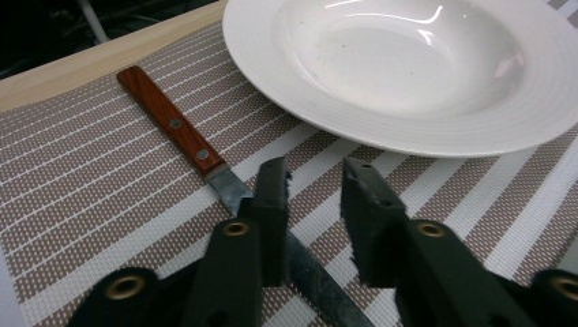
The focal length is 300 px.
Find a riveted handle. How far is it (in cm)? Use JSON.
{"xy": [199, 153], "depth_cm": 14.9}
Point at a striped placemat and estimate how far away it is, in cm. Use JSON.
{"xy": [111, 207], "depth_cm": 14.0}
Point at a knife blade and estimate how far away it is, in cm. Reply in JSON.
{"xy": [318, 288], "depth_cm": 12.0}
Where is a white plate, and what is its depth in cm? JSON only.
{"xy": [428, 78], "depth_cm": 18.9}
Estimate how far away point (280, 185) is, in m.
0.084
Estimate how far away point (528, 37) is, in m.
0.179
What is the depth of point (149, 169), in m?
0.152
